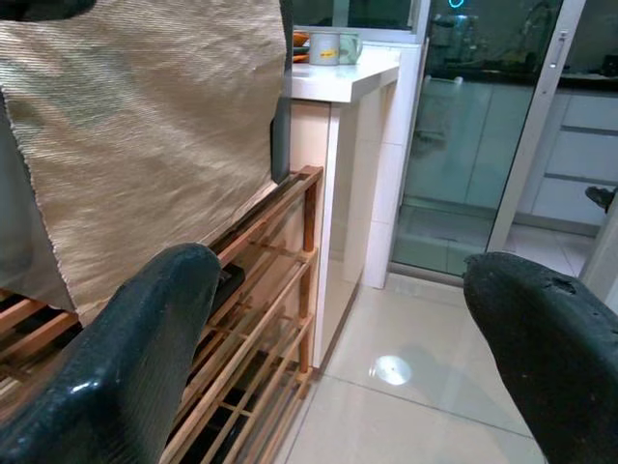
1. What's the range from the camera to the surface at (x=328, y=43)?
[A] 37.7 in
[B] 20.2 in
[A] 37.7 in
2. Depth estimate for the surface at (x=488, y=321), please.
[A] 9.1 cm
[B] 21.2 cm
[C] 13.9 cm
[A] 9.1 cm
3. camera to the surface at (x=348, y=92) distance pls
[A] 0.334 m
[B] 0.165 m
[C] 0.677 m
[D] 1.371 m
[C] 0.677 m
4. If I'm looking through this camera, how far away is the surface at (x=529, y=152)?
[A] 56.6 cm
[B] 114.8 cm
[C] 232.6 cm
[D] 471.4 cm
[B] 114.8 cm
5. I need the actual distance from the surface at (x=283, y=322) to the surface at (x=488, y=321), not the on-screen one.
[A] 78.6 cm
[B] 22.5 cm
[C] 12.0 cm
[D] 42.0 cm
[A] 78.6 cm
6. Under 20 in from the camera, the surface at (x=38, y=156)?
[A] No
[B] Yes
[B] Yes
